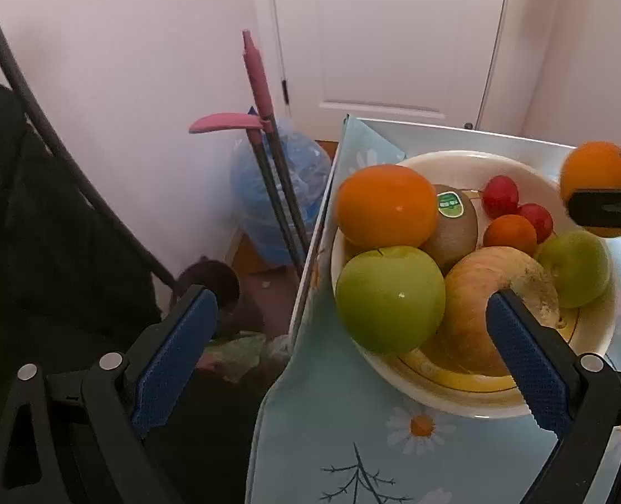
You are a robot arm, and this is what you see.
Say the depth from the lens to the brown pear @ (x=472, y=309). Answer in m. 0.144 meters
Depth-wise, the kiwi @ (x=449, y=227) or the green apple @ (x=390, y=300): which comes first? the green apple
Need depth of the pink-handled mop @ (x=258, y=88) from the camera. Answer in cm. 36.2 centimeters
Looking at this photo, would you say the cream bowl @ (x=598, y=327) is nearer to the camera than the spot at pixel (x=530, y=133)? yep
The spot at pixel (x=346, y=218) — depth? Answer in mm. 180 millimeters
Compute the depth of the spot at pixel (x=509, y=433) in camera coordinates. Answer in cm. 16.2 centimeters
